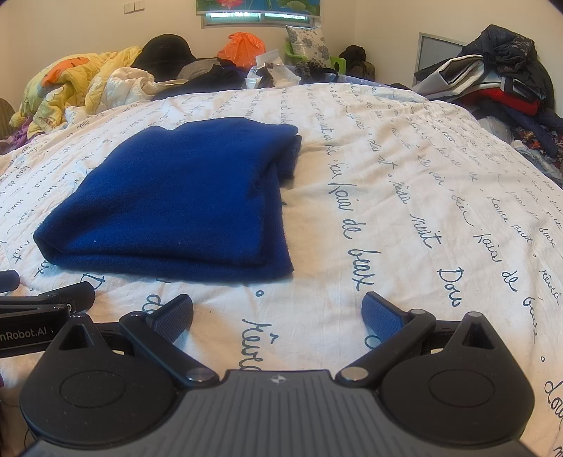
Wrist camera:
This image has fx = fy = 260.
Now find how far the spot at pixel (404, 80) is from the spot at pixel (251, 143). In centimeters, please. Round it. 257
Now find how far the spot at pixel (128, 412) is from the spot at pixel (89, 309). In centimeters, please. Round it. 14
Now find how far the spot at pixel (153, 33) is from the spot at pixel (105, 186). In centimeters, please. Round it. 220
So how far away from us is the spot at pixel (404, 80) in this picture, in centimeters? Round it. 201
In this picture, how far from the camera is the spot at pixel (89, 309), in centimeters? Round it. 14
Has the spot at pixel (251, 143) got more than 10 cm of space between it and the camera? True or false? true
